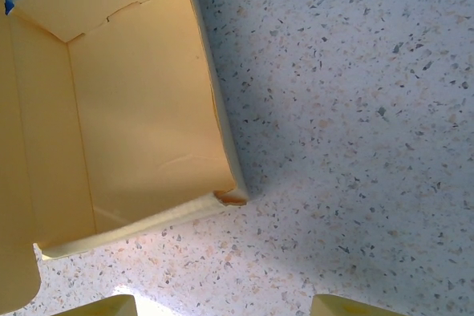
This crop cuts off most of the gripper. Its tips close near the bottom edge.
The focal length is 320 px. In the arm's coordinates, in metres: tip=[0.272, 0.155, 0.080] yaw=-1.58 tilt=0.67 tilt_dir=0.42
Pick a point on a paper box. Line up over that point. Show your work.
Paper box: pixel (97, 142)
Where the gripper would land: (267, 279)
Error right in the image ≈ -0.104 m
Error up in the image ≈ 0.082 m
Image right, in the arm's axes = (cos(yaw), sin(yaw)) = (cos(-1.58), sin(-1.58)) = (-0.009, -1.000)
Image up, in the arm's axes = (-sin(yaw), cos(yaw)) = (1.000, -0.009)
Move = error right × image right + error up × image up = -0.104 × (-0.009, -1.000) + 0.082 × (1.000, -0.009) = (0.083, 0.103) m
Target = tip + move = (0.272, 0.155) + (0.083, 0.103) = (0.355, 0.258) m
Distance to move = √(0.083² + 0.103²) = 0.132 m
Lined up before moving (within 0.02 m)? 0.132 ≥ 0.02, so no
